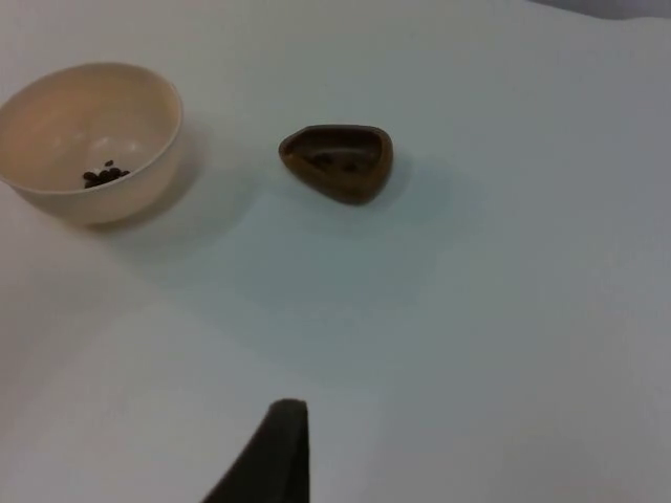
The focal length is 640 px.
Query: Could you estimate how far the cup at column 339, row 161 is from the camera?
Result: The distance between the lens and the cup at column 339, row 161 is 516 millimeters.
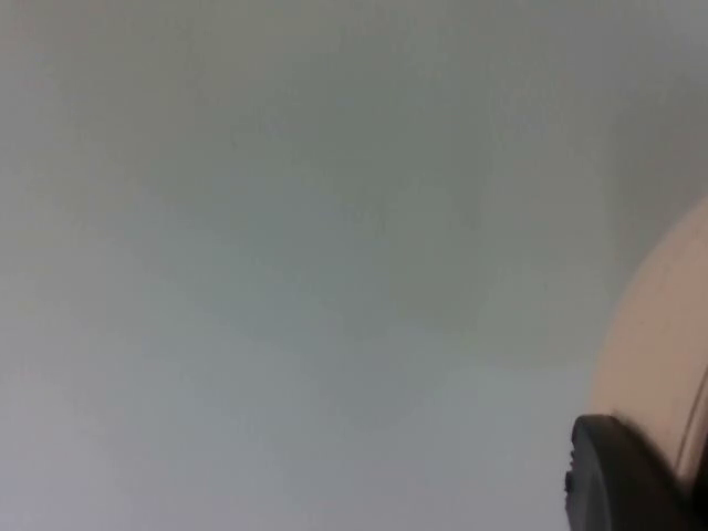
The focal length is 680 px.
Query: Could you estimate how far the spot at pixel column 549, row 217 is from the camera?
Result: The distance between the lens and the spot at pixel column 549, row 217 is 238 millimeters.
